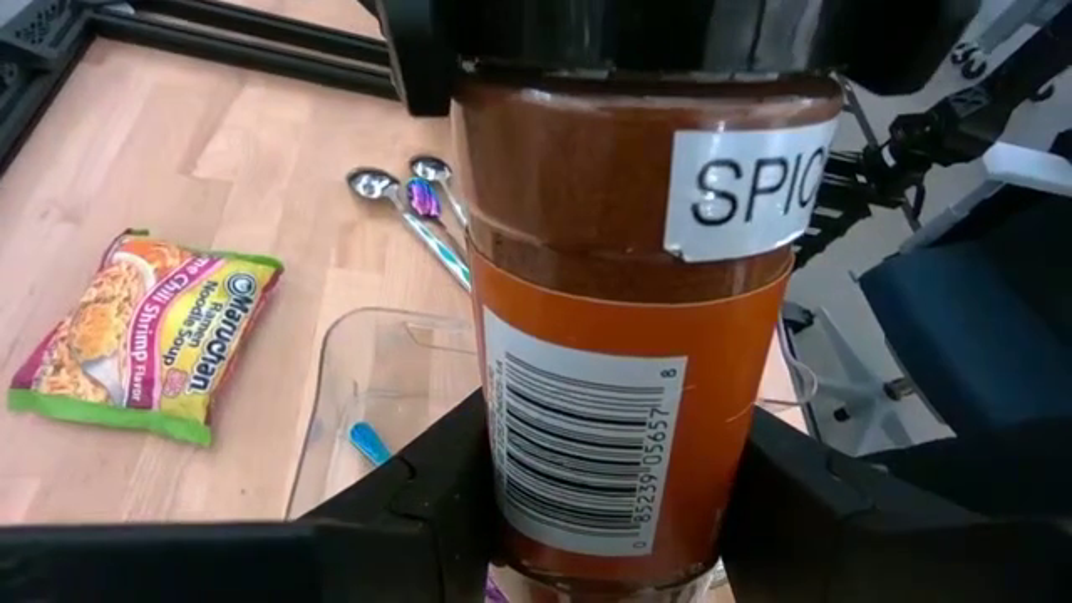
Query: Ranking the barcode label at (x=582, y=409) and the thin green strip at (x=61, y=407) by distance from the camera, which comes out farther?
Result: The thin green strip.
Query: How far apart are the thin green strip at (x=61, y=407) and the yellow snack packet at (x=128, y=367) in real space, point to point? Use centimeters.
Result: 4.6 cm.
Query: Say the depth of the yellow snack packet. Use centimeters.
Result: 35.6 cm.
